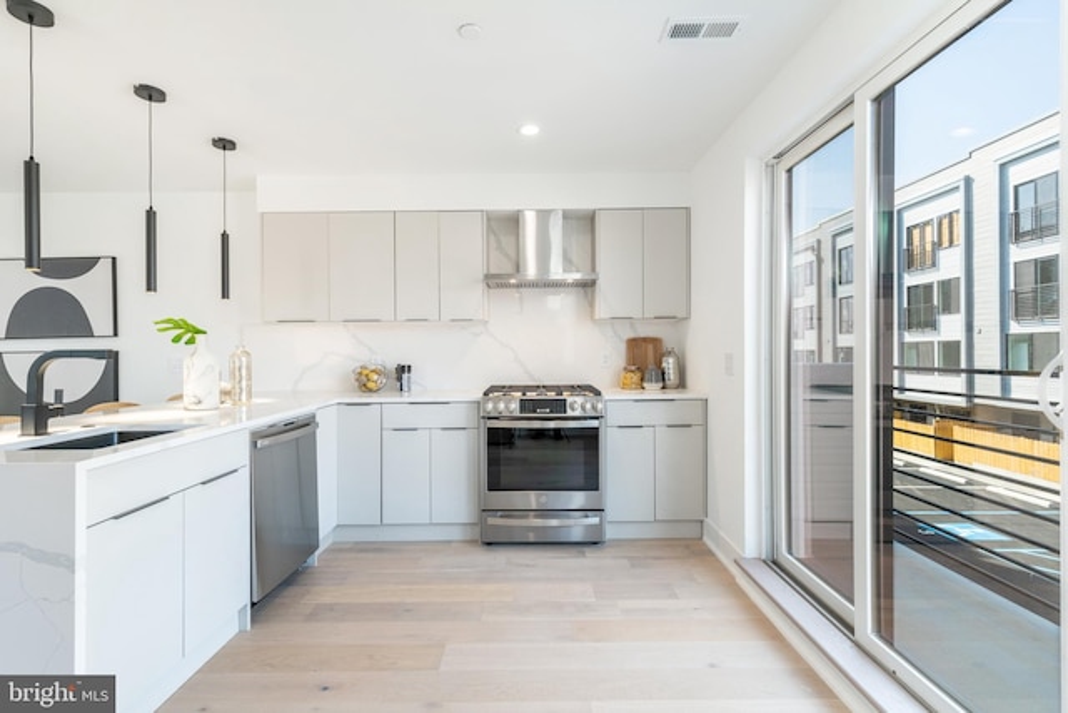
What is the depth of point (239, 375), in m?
2.979
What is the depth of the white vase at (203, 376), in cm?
263.7
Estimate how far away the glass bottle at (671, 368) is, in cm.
379.5
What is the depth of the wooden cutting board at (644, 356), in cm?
393.0
